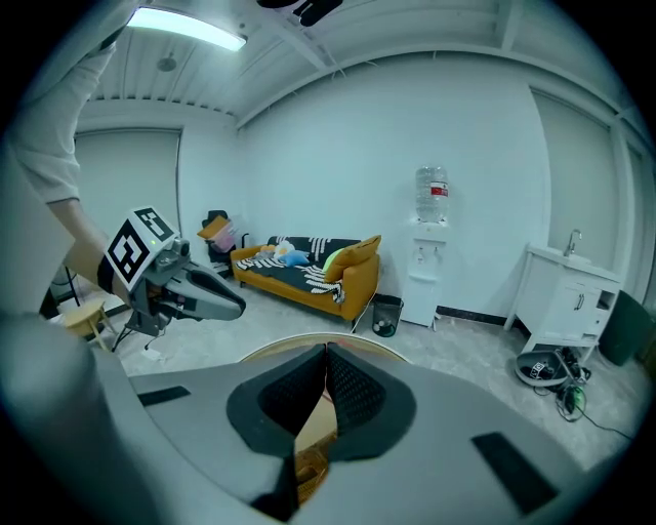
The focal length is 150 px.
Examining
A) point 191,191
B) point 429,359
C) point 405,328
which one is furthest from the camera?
point 191,191

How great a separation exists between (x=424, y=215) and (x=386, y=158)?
687 millimetres

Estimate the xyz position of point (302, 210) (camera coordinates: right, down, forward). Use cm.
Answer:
(-32.9, -66.4, 190.0)

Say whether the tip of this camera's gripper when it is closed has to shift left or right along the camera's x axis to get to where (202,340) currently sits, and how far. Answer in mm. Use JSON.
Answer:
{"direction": "left", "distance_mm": 1041}

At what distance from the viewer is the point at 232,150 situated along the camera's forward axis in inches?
85.52

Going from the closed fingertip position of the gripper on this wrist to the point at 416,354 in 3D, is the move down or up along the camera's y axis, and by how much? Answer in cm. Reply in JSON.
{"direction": "down", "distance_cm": 60.5}

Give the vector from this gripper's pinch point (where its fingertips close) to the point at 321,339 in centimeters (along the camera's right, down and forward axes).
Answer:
(-1.9, 22.2, 40.9)

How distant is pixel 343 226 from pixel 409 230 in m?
0.686

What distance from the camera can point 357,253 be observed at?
991 mm

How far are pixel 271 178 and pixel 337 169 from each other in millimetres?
1111

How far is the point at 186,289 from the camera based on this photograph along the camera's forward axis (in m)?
0.149

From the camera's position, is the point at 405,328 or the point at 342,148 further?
the point at 342,148

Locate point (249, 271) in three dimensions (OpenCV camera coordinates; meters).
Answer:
(-0.894, 0.096, 1.634)

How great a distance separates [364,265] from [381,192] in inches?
30.92

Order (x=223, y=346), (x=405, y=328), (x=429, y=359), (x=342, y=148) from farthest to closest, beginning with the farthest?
1. (x=342, y=148)
2. (x=405, y=328)
3. (x=223, y=346)
4. (x=429, y=359)

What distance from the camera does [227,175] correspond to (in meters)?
2.211

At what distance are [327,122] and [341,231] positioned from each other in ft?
4.343

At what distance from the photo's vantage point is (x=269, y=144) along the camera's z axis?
1.940 metres

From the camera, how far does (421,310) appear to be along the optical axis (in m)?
1.173

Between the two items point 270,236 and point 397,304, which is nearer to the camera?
point 397,304

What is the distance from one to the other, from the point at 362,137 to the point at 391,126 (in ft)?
1.019

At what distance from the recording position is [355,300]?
1.110m

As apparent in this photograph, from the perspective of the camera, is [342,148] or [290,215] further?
[290,215]

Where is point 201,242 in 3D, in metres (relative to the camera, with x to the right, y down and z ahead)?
(-1.997, -0.318, 2.016)

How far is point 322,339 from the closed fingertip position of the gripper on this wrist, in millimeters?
466

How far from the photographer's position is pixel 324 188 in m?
1.675

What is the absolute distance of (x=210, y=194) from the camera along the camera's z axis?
2.043 m
